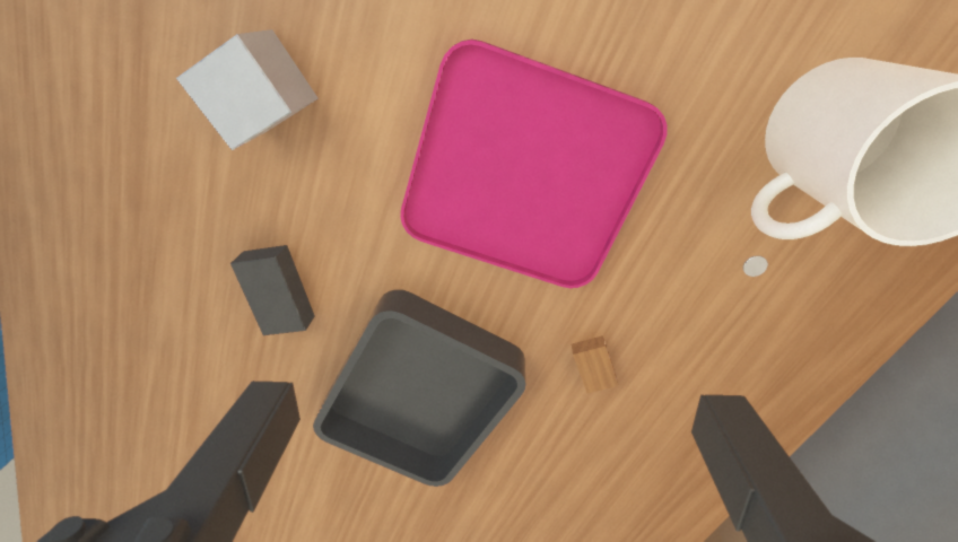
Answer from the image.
### how much do we translate the arm in the plane perpendicular to the gripper's axis to target the cube seen at <247, 86>
Report lengths in m. Leave out the unit. Count right and down as positive.
(-0.157, -0.045)

### I need to line up with the box seen at <273, 289>. How far sideways, in m? Leave out the unit. Positive means right.
-0.184

### L/R offset to the mug from the tips, in m? Leave out the unit. Count right as positive.
0.267

### If the end effector travels 0.6 meters straight along where it's pointed, does it stop short of the mug?
no

### Is the tray seen at <420, 390> positioned less than 0.2 meters from the arm's fingertips?
no

### what depth is the box seen at <273, 289> at
Report lengths in m. Leave out the unit.
0.419

### Forward gap along the gripper's axis between gripper tips and the tray seen at <528, 164>, in m? Leave out the unit.
0.281

